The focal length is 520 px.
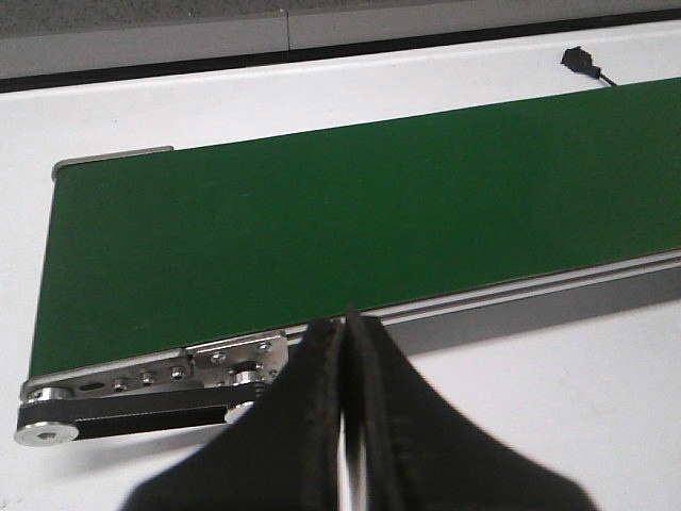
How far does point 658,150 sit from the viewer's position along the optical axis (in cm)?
36.5

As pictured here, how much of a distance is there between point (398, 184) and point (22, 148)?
0.336 m

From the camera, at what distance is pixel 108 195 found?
0.335 m

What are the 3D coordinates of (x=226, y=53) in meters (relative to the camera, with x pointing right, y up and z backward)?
(-0.116, 0.180, -0.529)

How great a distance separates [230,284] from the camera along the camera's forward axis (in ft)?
0.969

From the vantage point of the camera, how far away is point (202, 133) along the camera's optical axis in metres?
0.473

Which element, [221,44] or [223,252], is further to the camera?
[221,44]

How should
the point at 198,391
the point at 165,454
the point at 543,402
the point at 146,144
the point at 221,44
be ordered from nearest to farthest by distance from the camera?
the point at 198,391 → the point at 165,454 → the point at 543,402 → the point at 146,144 → the point at 221,44

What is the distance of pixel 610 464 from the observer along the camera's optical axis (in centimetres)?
30.6

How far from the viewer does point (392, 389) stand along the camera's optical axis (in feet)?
0.276

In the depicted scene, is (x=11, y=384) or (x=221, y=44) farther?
(x=221, y=44)

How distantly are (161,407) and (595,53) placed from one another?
54.1 centimetres

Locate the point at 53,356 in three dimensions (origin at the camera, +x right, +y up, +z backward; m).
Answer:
(-0.146, -0.063, -0.267)

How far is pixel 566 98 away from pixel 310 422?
0.390 m

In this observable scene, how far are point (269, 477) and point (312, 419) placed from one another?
1.4cm

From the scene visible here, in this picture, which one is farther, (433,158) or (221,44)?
(221,44)

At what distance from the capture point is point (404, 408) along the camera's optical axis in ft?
0.255

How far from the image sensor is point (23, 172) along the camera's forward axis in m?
0.439

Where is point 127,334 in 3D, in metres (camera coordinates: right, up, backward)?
(-0.112, -0.054, -0.275)

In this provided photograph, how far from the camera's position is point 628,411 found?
325 mm

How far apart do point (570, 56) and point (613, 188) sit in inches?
9.80

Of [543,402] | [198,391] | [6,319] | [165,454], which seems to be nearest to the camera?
[198,391]

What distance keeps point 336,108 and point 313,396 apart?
0.441 meters
